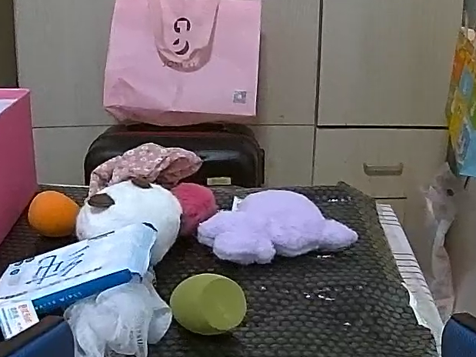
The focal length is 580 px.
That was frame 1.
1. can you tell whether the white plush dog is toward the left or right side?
left
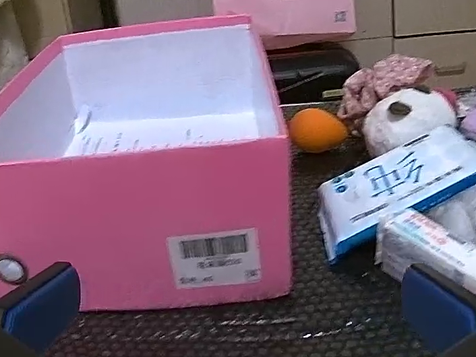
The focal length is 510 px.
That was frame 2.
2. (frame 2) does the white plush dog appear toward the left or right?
right
